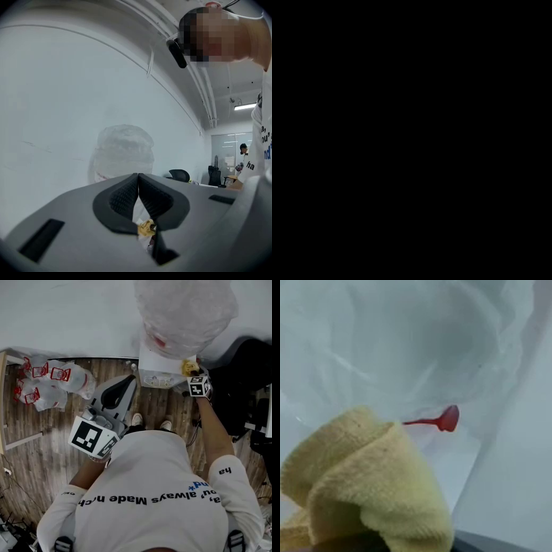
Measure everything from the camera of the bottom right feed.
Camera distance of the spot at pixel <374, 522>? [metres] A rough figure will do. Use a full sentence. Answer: From the viewpoint of this photo, the spot at pixel <374, 522> is 0.07 m away.
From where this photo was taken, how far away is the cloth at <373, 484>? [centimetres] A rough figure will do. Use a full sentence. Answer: Looking through the camera, the cloth at <373, 484> is about 7 cm away.
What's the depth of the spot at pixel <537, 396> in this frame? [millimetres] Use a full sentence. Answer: The depth of the spot at pixel <537, 396> is 250 mm.
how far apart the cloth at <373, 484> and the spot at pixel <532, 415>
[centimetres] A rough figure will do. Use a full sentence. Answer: As the crow flies, the cloth at <373, 484> to the spot at pixel <532, 415> is 27 cm.
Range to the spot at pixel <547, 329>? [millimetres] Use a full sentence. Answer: From the lens, the spot at pixel <547, 329> is about 224 mm away.
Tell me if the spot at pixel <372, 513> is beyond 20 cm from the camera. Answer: No
